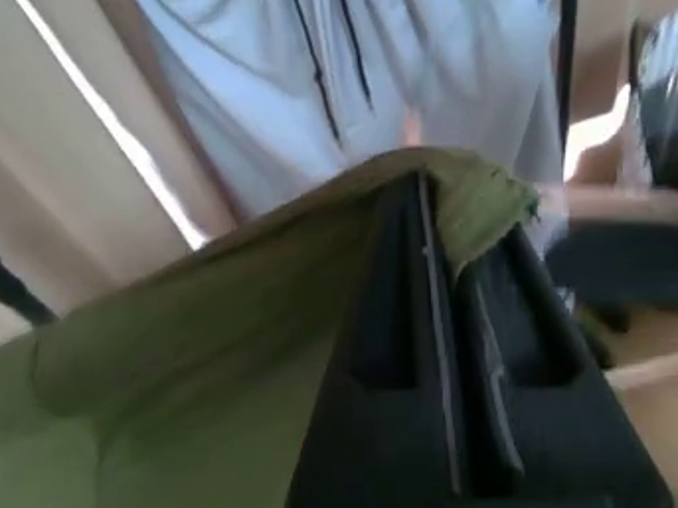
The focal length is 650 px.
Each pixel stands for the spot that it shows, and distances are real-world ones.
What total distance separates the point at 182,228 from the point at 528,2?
59.7cm

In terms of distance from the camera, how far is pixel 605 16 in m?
1.17

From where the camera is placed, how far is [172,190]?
0.85 meters

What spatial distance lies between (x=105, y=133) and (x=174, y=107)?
0.08 m

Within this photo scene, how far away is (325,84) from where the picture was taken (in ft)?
2.09

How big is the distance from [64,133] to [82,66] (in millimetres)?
95

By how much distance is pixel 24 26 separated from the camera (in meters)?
0.63

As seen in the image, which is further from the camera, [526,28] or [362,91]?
[362,91]

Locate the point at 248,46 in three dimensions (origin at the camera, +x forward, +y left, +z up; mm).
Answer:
(668, 94, 218)

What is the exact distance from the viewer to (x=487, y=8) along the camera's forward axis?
0.47m

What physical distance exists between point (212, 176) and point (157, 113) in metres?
0.14

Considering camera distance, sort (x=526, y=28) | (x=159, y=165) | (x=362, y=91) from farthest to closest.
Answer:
(x=159, y=165) > (x=362, y=91) > (x=526, y=28)

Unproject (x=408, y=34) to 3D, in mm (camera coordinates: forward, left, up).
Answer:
(507, -56, 178)

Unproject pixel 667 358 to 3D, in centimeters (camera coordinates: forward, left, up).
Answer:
(118.3, -62.4, -19.9)

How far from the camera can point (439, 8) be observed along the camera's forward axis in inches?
18.67

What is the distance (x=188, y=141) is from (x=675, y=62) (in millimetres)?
900

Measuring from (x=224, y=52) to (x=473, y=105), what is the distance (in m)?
0.30

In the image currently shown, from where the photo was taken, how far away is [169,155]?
0.80 meters

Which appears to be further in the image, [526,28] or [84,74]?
[84,74]

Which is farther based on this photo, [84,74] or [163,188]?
[163,188]

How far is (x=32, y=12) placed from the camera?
623 mm

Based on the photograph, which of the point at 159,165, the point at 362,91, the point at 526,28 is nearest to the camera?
the point at 526,28

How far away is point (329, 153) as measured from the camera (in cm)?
73.1
